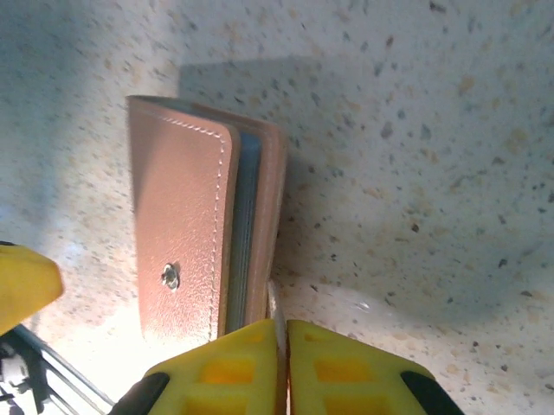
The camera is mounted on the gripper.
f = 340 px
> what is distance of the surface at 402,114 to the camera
About 8.8 cm.
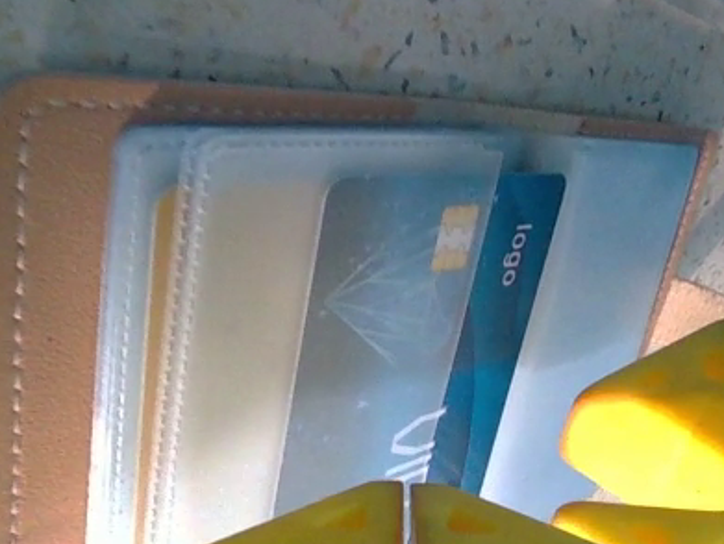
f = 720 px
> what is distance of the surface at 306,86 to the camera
About 9.9 cm.
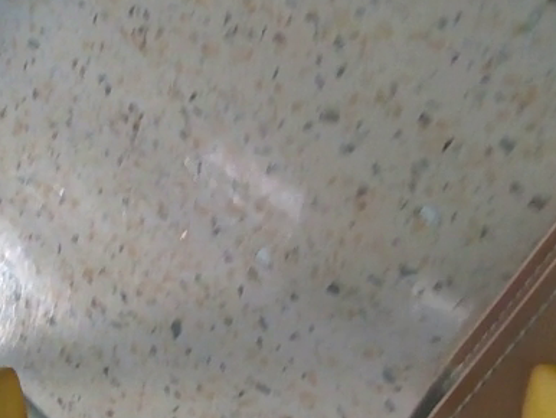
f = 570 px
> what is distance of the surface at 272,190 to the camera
About 13.3 cm.
